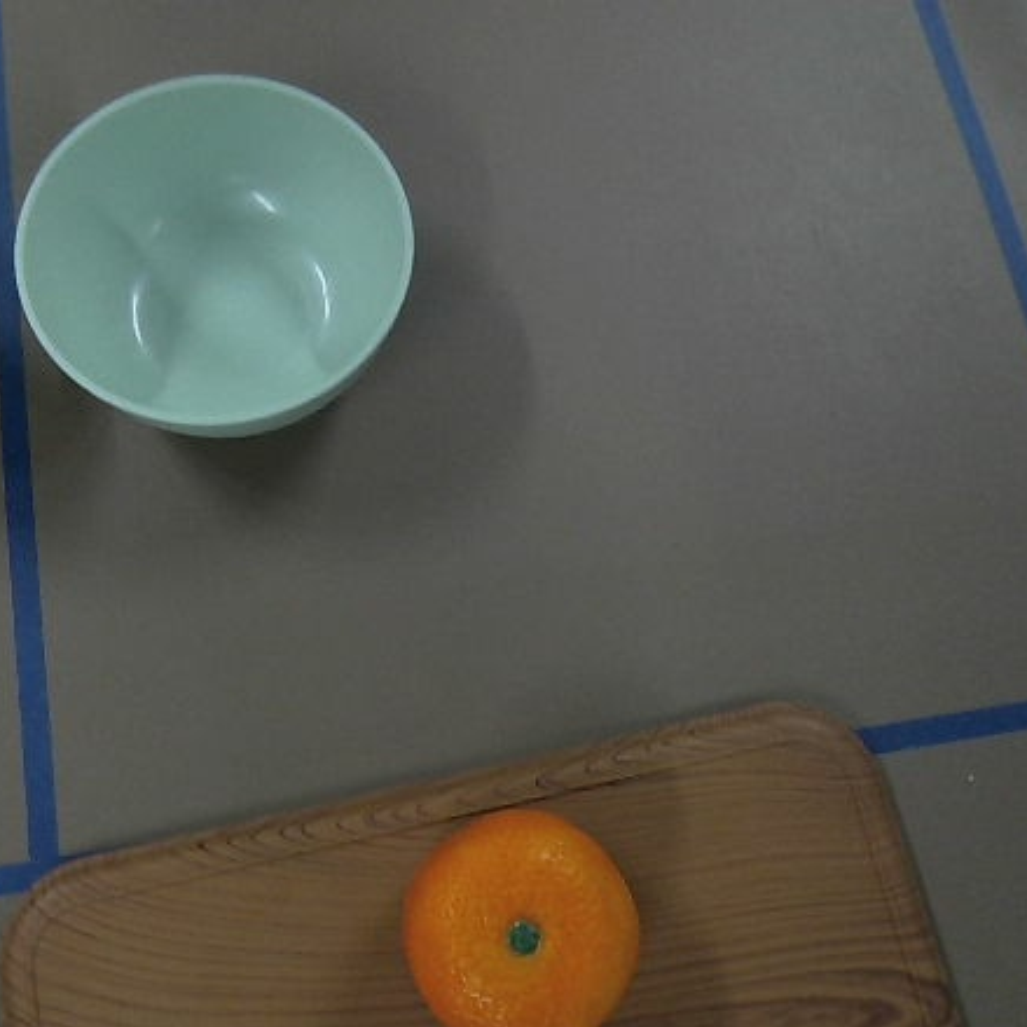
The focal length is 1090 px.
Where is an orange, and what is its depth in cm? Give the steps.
Position in the image: (520, 913)
Endpoints: (435, 848), (604, 1017)
Apparent size = sqrt((604 - 435)^2 + (1017 - 848)^2) = 239 px
True size ≈ 6.4 cm
Distance from the camera = focal length * true size / apparent size = 1090 * 6.4 / 239 = 29.2 cm
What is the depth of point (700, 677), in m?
0.38
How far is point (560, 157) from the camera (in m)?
0.44
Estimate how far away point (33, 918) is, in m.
0.34
